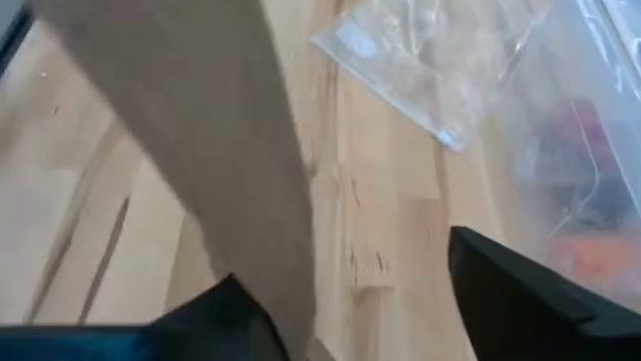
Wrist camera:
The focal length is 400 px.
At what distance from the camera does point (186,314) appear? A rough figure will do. about 6 cm
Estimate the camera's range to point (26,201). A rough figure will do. about 32 cm
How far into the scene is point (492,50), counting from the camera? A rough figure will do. about 46 cm
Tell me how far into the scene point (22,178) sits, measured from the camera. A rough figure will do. about 33 cm
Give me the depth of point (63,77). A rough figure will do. about 38 cm
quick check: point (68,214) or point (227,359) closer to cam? point (227,359)
